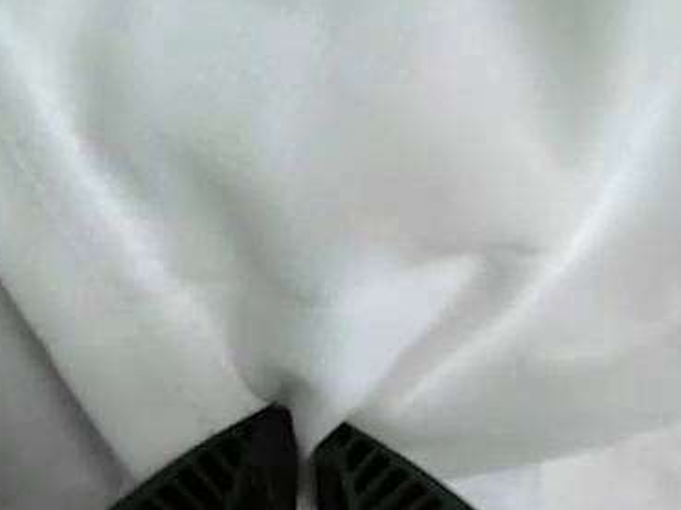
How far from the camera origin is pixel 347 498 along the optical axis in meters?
0.113

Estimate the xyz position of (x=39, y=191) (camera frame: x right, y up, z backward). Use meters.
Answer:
(-0.043, 0.009, -0.118)

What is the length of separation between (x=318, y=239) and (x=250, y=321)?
17 millimetres

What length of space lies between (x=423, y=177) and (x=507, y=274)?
1.09 inches

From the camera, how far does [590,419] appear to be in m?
0.133

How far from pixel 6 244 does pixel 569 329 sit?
3.33 inches

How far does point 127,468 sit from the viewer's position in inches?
5.10

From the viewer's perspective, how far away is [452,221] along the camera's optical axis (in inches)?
4.90

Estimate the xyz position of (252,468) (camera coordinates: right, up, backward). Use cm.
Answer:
(-1.3, -3.1, -11.8)

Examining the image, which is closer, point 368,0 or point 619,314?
point 368,0

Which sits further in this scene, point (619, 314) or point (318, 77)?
point (619, 314)

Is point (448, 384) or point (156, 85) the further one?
point (448, 384)

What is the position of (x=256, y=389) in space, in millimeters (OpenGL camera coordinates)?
(-14, -22, -133)

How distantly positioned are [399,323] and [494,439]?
0.026 m

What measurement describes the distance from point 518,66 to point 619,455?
2.32 inches

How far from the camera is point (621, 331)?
13.3 centimetres

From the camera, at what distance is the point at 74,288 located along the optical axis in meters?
0.118

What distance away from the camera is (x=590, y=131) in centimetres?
11.7

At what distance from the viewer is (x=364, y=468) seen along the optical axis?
118mm

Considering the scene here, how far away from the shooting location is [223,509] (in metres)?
0.108

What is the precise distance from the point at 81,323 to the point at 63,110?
3.0 cm
